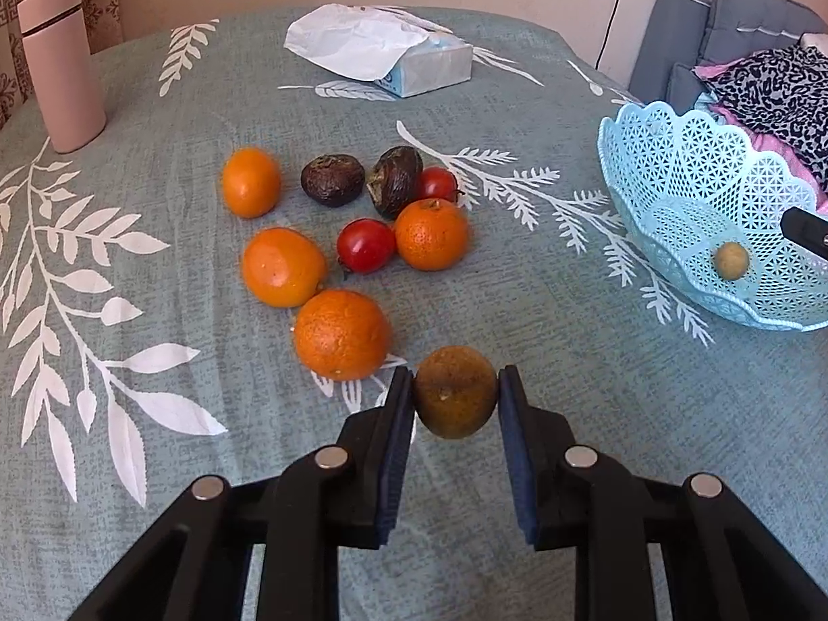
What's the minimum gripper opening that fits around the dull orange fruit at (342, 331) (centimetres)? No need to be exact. Close to 4 centimetres.
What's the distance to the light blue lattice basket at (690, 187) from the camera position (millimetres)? Estimated at 308 millimetres.
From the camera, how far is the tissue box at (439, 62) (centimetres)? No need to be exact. I'd say 35 centimetres.
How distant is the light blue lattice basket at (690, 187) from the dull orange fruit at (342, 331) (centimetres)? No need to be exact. Best guess: 30 centimetres.
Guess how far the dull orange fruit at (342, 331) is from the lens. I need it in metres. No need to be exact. Around 0.15 metres.
